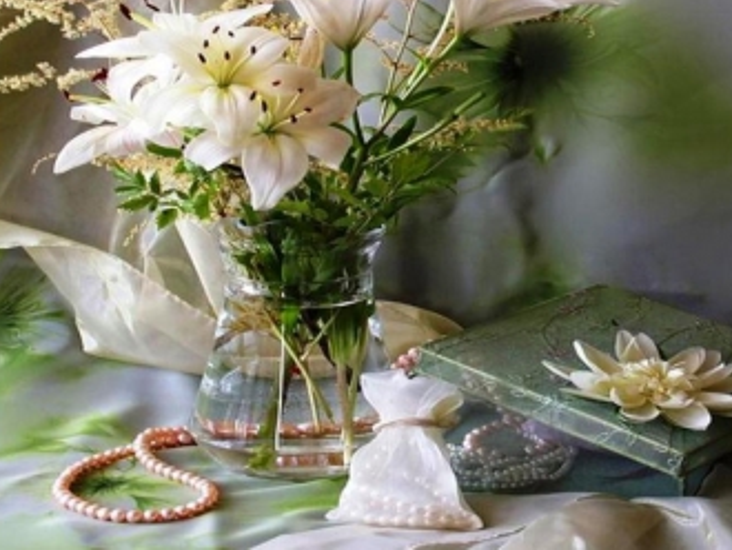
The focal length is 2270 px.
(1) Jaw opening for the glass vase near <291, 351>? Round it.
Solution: 0.1 meters
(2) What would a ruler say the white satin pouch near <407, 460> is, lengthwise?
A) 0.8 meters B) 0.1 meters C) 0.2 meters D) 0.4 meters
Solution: B
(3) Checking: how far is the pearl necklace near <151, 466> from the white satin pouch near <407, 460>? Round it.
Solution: 0.2 meters
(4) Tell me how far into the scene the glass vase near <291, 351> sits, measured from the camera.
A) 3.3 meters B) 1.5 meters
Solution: B
